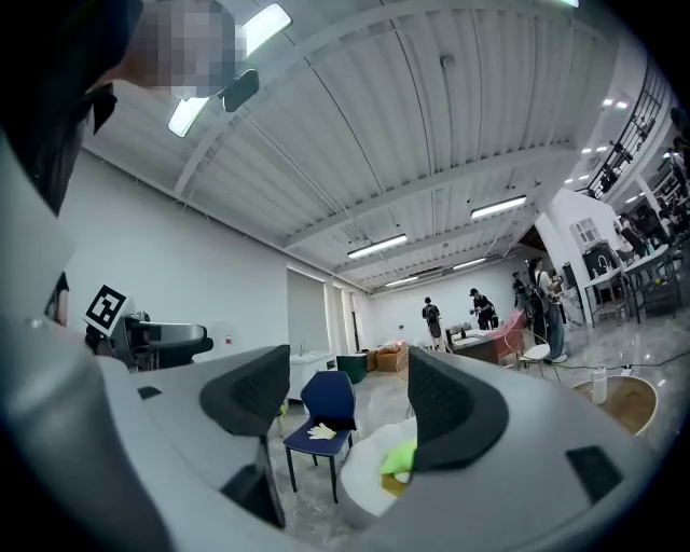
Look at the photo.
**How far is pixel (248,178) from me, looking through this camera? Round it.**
161 cm

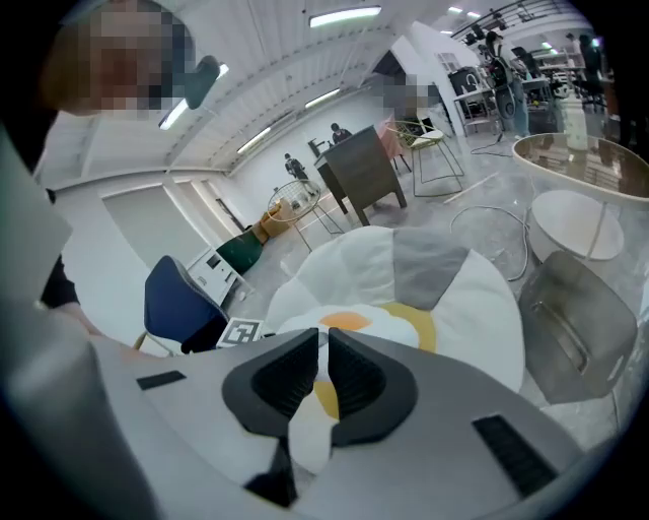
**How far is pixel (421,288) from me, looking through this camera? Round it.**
45 cm

